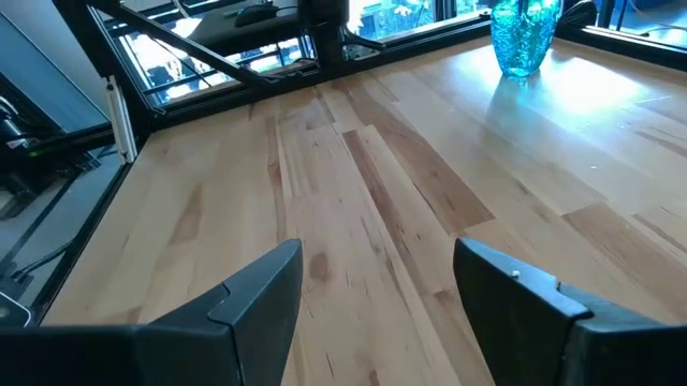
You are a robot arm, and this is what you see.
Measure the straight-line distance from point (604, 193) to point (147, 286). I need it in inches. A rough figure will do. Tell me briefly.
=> roughly 16 inches
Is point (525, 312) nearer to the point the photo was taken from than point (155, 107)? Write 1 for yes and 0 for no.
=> 1
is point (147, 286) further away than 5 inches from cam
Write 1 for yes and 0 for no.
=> 1
